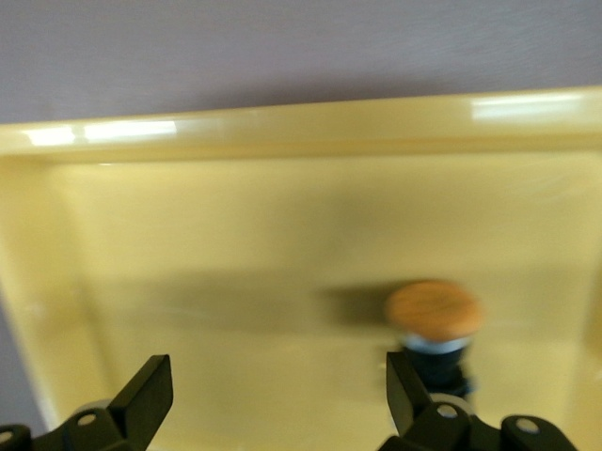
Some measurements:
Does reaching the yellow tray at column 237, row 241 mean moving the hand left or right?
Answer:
left
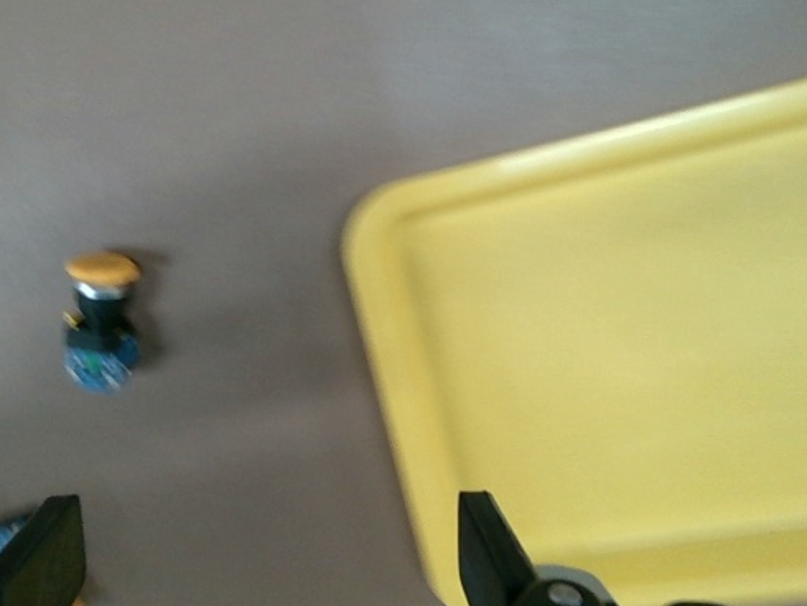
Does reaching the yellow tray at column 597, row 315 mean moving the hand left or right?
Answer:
right
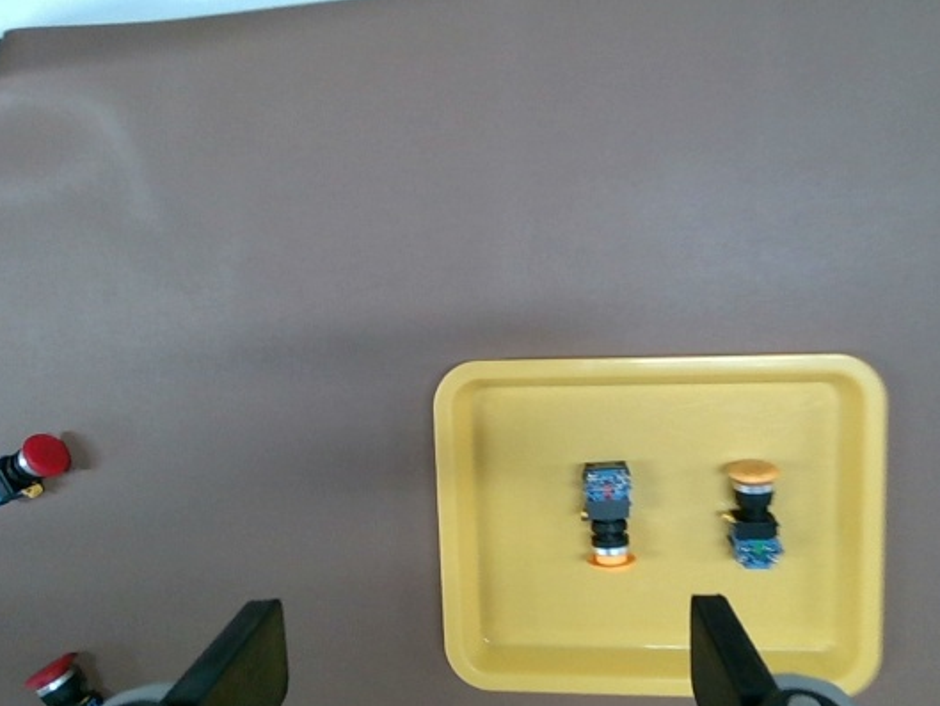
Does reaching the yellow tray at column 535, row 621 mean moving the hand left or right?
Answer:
right
